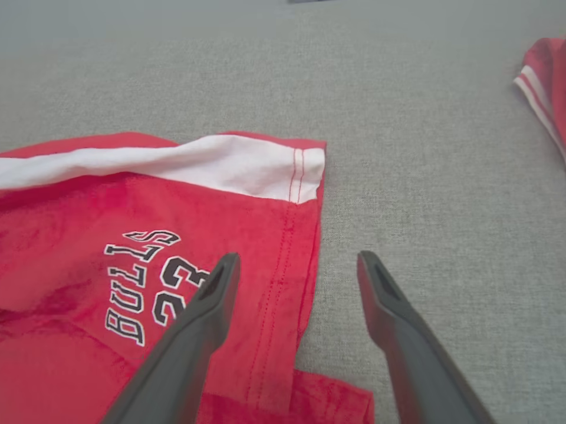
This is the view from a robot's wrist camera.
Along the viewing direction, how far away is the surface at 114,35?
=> roughly 0.333 m
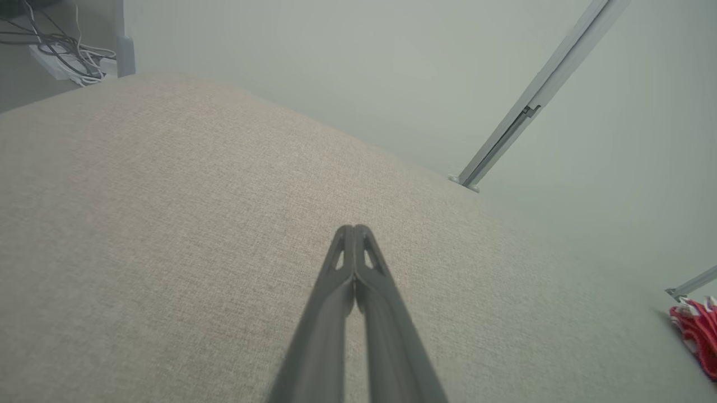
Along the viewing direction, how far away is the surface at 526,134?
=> roughly 0.720 m
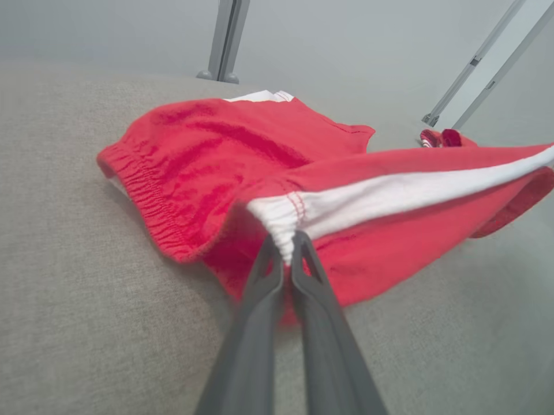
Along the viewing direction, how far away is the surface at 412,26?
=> roughly 0.838 m
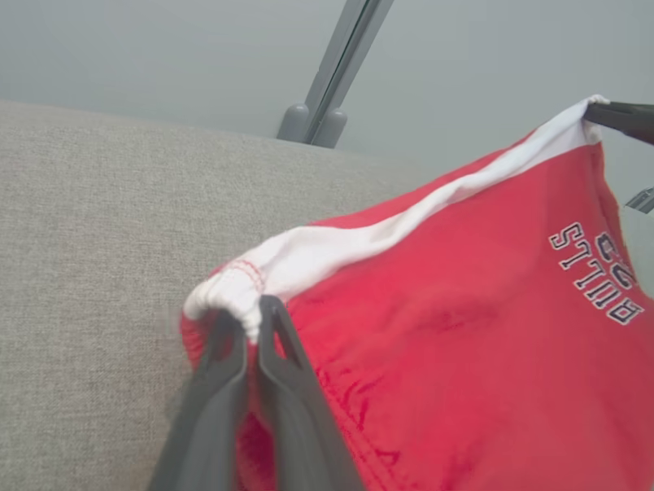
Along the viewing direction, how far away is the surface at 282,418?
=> roughly 0.068 m
